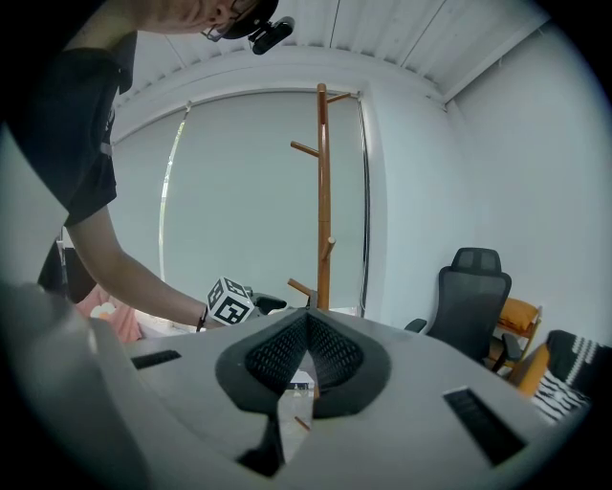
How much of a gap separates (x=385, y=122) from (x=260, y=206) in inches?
48.20

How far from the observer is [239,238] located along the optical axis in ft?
3.579

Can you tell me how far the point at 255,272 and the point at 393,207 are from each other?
1120 mm

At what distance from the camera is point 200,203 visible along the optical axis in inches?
41.89

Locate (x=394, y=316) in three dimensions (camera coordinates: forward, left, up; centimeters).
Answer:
(88.4, -62.4, -54.4)

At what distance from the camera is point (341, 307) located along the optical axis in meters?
1.155

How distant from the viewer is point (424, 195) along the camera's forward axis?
35.29 inches

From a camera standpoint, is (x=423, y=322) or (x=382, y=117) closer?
(x=423, y=322)

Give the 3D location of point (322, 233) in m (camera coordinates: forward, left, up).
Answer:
(0.372, -0.038, 0.018)

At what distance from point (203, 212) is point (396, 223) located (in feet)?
4.925

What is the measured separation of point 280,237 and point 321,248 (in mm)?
779

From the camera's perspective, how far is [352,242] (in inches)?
45.05

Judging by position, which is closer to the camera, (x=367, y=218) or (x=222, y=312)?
(x=222, y=312)

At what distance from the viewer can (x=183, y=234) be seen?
105.7 centimetres

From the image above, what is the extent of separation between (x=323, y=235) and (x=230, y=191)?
1055 millimetres

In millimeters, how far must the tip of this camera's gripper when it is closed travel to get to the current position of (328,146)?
430

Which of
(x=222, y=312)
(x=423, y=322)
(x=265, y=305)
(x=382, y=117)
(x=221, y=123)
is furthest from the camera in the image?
(x=221, y=123)

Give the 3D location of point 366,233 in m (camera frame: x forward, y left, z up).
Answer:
(1.133, -0.481, 0.065)

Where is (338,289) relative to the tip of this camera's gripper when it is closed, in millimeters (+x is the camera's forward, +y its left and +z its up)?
(1040, -256, -348)

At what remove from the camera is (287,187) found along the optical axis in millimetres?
1107

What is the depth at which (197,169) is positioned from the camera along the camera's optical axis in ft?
3.461

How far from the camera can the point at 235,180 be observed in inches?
42.53

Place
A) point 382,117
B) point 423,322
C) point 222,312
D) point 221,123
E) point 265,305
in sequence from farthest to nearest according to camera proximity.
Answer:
point 221,123, point 382,117, point 423,322, point 265,305, point 222,312

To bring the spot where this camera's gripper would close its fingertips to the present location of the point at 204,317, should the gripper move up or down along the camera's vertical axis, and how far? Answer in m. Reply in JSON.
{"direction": "down", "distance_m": 0.110}

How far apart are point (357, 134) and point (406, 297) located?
144.7cm

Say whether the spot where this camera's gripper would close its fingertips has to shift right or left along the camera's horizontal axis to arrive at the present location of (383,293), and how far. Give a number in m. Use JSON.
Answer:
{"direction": "right", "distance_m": 0.517}

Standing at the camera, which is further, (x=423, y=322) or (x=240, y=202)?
(x=240, y=202)
